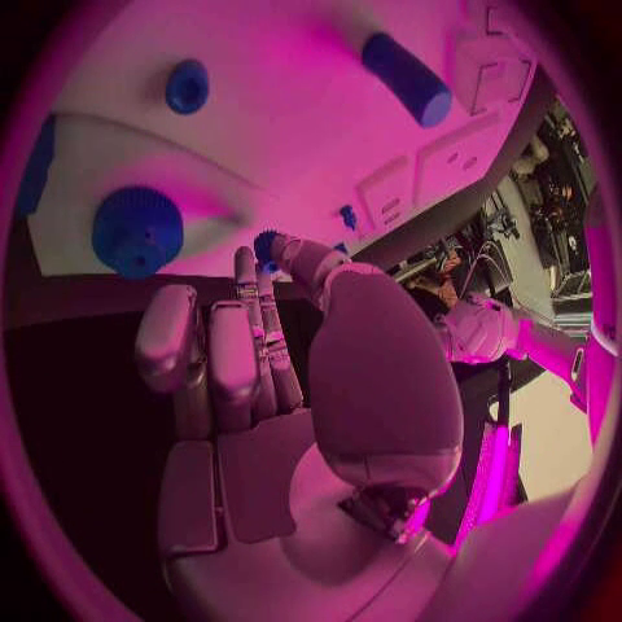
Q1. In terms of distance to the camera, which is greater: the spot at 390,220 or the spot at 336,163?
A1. The spot at 390,220 lies farther out.

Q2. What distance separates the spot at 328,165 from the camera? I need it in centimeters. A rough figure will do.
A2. Its depth is about 10 centimetres.

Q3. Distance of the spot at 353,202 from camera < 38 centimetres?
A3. Yep

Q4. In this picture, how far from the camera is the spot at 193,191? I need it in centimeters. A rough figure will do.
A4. 8 centimetres, roughly.

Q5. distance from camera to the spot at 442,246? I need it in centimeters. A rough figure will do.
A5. Approximately 104 centimetres.

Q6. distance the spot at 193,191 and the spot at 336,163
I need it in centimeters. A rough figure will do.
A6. My estimate is 9 centimetres.

